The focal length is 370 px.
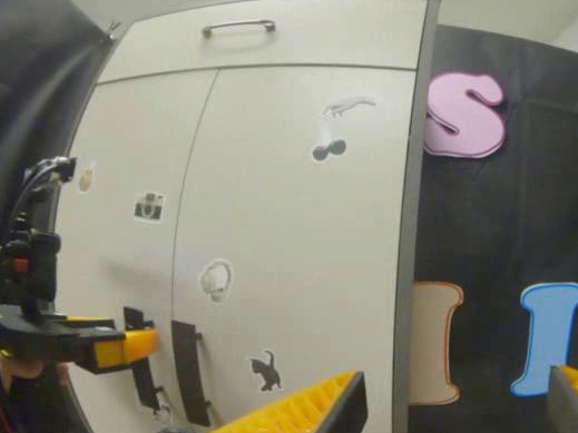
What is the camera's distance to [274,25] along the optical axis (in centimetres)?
42.3

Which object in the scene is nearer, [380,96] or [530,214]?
[380,96]

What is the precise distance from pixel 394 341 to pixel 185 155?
330 mm

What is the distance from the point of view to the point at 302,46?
1.339 feet

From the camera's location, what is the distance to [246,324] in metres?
0.366

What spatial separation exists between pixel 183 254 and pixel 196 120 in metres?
0.175

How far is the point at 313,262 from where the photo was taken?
352mm

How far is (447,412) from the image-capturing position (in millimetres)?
590

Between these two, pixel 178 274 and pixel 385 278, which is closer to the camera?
pixel 385 278

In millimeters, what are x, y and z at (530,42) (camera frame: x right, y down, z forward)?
(527, -507, 625)

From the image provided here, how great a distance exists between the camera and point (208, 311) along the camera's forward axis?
381 millimetres

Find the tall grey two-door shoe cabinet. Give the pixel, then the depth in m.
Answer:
(276, 263), 0.364 m

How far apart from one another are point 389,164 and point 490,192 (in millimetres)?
374

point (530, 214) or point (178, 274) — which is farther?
point (530, 214)

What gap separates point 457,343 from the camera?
23.28 inches

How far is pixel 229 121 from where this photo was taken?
0.410 m

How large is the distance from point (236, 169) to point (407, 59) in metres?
0.239

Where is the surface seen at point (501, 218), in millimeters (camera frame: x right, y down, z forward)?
(396, 3, 579)
